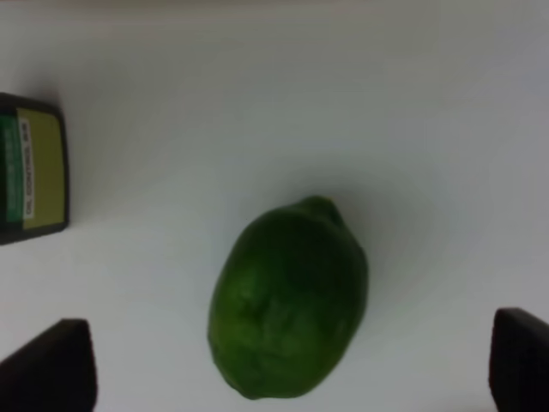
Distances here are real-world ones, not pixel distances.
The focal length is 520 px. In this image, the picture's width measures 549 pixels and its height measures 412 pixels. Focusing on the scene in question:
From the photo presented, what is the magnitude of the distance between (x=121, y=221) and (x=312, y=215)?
0.348 feet

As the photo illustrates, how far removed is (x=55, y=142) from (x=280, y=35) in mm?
121

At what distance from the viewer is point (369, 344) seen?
0.251 metres

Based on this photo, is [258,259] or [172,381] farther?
[172,381]

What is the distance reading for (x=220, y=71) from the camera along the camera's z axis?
0.257 metres

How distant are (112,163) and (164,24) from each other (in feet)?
0.244

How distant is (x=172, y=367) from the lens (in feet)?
0.871

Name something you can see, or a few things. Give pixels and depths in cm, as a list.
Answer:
- grey bottle (29, 169): 23.2 cm
- green fruit (288, 298): 19.9 cm

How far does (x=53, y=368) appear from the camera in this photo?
0.332 feet

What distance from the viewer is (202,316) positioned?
0.262 m

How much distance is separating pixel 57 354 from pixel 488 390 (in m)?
0.208

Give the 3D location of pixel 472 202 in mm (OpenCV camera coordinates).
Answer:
(93, -3, 243)

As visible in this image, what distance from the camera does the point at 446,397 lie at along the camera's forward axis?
0.246 m

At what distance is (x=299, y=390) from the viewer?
0.704ft

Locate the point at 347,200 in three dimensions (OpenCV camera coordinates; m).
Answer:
(0.036, -0.004, 0.251)

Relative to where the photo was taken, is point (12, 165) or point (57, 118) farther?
point (57, 118)

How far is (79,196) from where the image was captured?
269mm

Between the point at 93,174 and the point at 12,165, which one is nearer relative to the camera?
the point at 12,165
